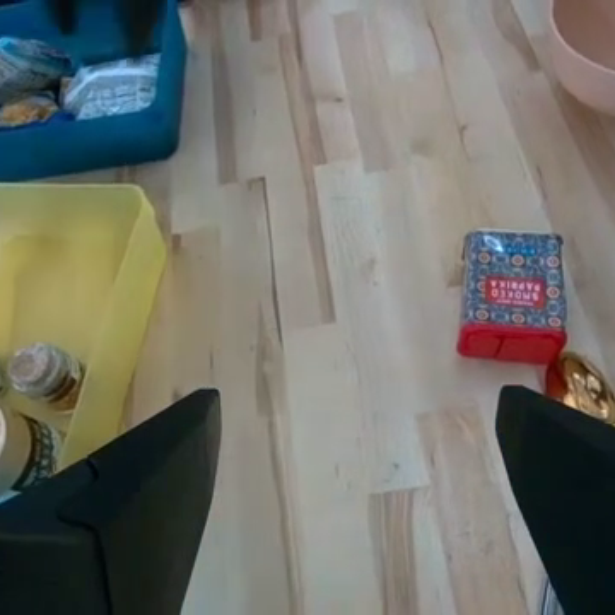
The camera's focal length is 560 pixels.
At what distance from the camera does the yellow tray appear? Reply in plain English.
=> About 492 mm.
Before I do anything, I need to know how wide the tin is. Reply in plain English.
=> Roughly 65 mm.
